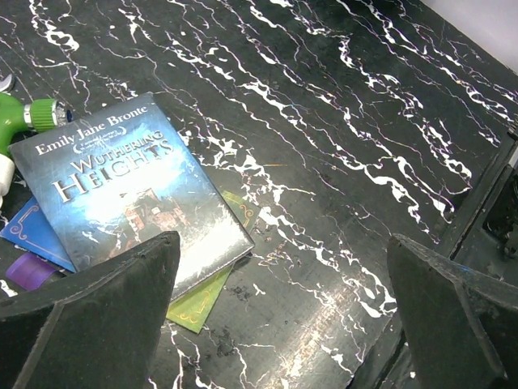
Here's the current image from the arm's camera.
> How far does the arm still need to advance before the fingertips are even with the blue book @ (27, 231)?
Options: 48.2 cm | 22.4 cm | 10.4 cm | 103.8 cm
10.4 cm
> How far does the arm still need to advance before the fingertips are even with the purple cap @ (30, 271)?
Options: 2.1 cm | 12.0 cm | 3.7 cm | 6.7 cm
6.7 cm
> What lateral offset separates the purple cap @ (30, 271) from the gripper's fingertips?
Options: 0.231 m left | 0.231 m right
0.231 m left
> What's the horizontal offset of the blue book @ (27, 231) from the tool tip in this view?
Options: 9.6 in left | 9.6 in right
9.6 in left
